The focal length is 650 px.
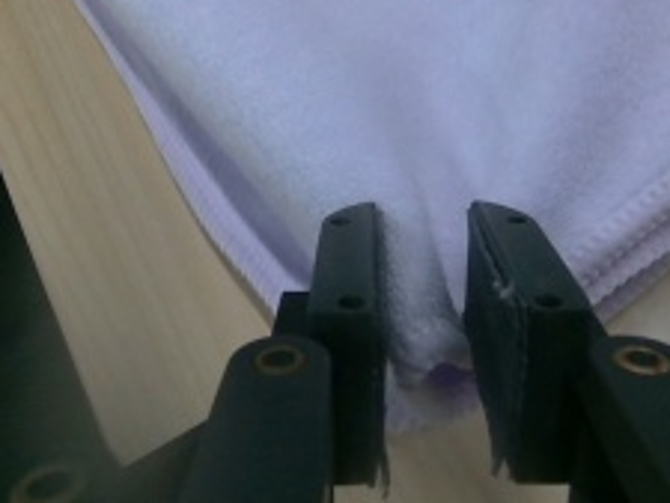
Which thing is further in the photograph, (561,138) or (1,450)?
(1,450)

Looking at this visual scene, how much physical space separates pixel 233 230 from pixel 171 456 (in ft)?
0.31

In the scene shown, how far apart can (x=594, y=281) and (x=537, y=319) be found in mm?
42

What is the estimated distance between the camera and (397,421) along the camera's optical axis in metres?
0.13

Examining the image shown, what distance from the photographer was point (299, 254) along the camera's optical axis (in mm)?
135

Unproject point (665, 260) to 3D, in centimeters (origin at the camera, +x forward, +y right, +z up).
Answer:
(12.2, 6.4, -0.2)

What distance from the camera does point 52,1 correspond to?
233mm

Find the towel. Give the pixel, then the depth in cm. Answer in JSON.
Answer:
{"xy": [513, 25], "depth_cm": 14.5}

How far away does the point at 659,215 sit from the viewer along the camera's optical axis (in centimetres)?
10.3

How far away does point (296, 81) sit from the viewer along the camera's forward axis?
6.33 inches

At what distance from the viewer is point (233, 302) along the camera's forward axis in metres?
0.17

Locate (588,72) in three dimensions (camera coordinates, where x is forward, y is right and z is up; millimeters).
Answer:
(123, 50, 35)

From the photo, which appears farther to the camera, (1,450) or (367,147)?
(1,450)

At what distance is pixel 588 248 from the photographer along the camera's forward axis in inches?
4.11

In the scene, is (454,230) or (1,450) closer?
(454,230)

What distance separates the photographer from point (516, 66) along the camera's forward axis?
0.448 ft

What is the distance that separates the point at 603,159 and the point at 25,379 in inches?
8.58

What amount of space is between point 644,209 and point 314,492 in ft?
0.25
